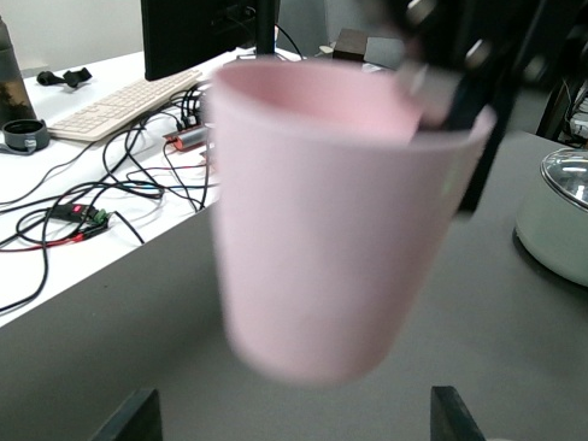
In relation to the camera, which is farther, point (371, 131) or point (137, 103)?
point (137, 103)

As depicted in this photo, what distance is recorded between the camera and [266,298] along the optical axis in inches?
8.36

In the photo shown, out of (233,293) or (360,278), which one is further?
(233,293)

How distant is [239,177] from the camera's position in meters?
0.189

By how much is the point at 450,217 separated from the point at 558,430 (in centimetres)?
46.0

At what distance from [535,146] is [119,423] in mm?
1214

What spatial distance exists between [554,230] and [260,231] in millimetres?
650

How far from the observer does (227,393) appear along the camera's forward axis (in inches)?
20.55

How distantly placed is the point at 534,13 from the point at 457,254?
625 millimetres

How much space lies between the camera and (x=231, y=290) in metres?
0.228

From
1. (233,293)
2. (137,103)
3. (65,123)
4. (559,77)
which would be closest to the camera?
(559,77)

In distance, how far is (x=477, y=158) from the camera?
0.618 ft

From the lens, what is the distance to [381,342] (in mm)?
226

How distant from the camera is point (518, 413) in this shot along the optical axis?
1.709ft

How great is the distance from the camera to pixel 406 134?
0.237 meters

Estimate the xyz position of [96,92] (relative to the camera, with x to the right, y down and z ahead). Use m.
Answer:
(-0.466, -0.304, 1.154)

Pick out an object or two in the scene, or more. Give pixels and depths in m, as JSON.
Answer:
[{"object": "keyboard", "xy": [118, 110], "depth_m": 1.041}, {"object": "white desk", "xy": [94, 268], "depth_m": 0.676}]

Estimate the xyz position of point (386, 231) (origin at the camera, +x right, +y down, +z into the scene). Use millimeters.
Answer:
(37, 5, 184)
